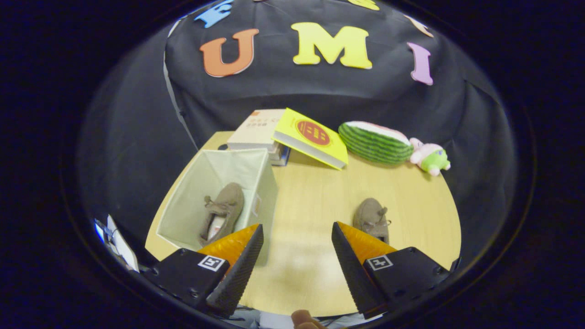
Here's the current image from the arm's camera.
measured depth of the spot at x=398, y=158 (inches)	16
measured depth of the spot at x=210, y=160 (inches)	14
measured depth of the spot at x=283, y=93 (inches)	24
